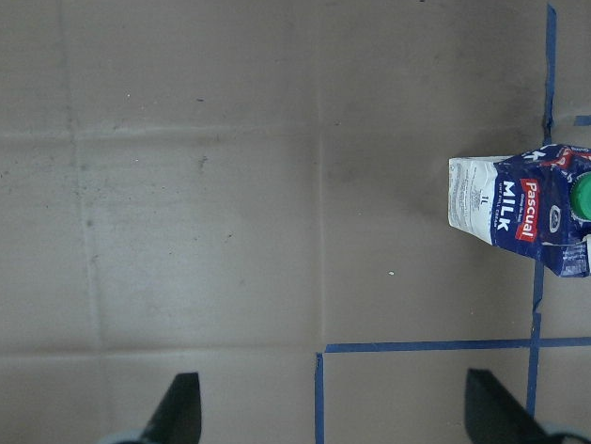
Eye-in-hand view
<question>Identify whichever of the point at x=570, y=361 and the point at x=525, y=237 lies farther from the camera.</question>
<answer>The point at x=570, y=361.</answer>
<question>What's the camera's distance to the point at x=213, y=380? No need to be exact.</question>
<answer>486 mm.</answer>
<question>Determine whether the point at x=402, y=267 is located at a distance greater than 200 mm from the camera.</question>
<answer>Yes.</answer>
<question>Calculate the distance from the point at x=525, y=237 to the point at x=213, y=380. No need to be exact.</question>
<answer>352 mm.</answer>
